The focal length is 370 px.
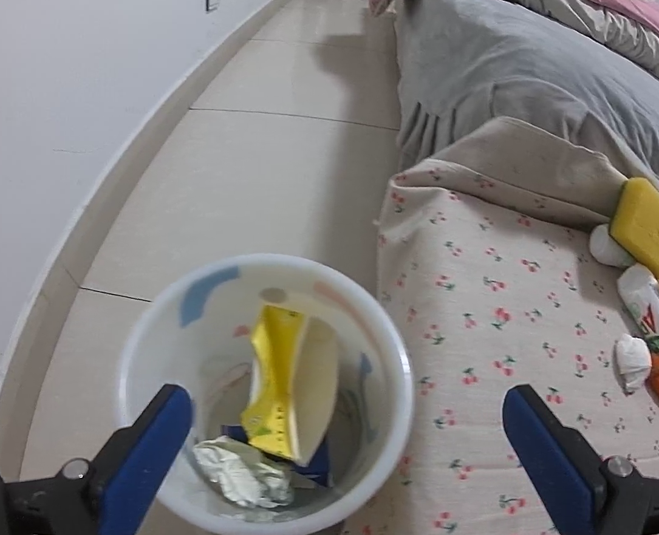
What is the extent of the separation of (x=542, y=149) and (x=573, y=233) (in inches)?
3.80

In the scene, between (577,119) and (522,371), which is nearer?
(522,371)

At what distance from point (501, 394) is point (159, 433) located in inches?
7.90

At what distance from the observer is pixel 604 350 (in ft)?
0.76

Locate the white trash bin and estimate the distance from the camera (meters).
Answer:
(392, 353), 0.225 meters

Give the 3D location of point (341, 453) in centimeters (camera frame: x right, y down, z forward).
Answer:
(1.0, 17.7, 32.4)

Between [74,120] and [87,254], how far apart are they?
0.24m

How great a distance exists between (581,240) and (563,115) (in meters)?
0.12

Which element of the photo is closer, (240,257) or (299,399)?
(240,257)

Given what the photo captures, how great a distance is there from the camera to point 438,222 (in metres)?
0.28

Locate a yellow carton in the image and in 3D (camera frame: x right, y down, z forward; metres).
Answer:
[283,383], at (-0.038, 0.095, 0.295)

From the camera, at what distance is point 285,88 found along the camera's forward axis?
1.01 metres

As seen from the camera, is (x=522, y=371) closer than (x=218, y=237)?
Yes

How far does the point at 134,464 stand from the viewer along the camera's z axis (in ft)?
0.22

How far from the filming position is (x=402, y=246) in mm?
310

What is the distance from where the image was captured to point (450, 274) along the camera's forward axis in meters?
0.25

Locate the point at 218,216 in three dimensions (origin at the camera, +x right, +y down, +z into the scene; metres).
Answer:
(-0.213, -0.099, 0.690)

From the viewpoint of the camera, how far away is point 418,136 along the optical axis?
582 millimetres

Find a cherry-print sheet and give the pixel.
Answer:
[489,328]

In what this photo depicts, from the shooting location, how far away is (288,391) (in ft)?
0.97
